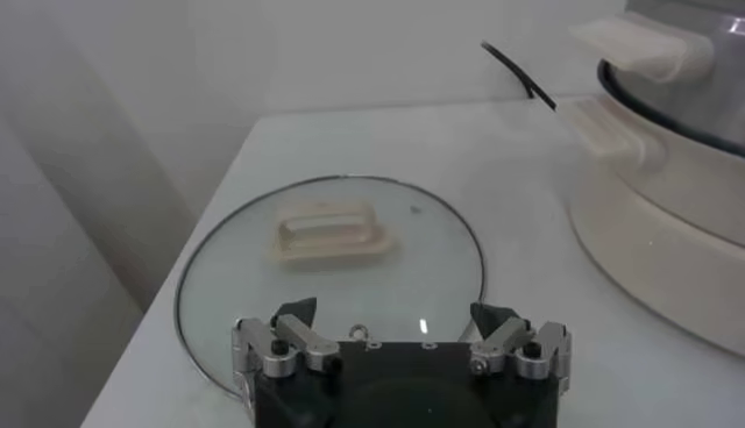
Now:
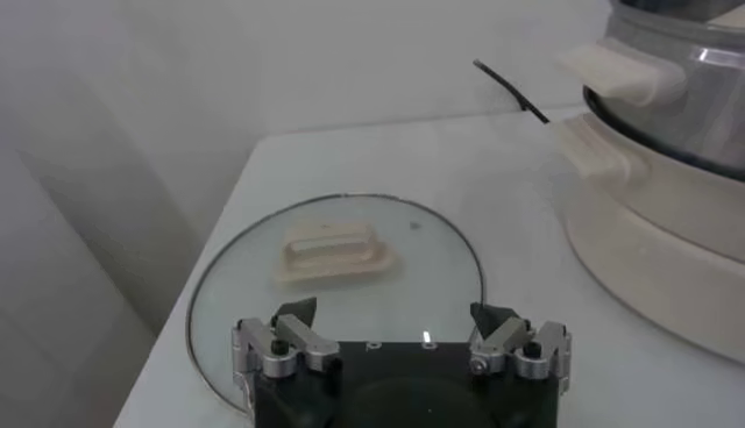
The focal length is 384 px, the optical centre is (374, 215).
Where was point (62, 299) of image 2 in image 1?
[51, 275]
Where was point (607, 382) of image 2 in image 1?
[610, 374]
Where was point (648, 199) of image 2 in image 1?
[663, 184]
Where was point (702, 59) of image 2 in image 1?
[733, 31]
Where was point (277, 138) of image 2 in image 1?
[276, 118]
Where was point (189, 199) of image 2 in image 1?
[184, 178]
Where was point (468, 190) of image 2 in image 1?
[471, 175]
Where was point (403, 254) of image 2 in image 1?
[402, 237]
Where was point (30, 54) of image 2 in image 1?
[20, 19]
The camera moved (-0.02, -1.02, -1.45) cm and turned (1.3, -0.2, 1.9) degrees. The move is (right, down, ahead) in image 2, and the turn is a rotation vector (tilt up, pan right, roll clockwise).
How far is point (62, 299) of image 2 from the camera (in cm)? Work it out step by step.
Same point in image 1: (51, 275)
Lens distortion: small
With the camera's turn undone = (51, 275) rotated by (-1.3, 0.2, -1.9) degrees = (54, 294)
Disparity in x = 54 − 62 = -8 px, too small to triangulate
Depth ≈ 56.4 cm
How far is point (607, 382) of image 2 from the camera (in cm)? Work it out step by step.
Same point in image 1: (610, 374)
Lens distortion: small
With the camera's turn undone = (610, 374) rotated by (-1.3, 0.2, -1.9) degrees = (619, 377)
Disparity in x = 619 − 607 = 12 px
Pixels from centre = 619 − 374 = 245 px
Depth = (focal length × move right − pixels from centre × move ahead) / disparity = (384 × (-0.02) − 245 × (-1.45)) / 12 = (-7.68 − (-355.25)) / 12 = 347.57 / 12 = 29.0 cm
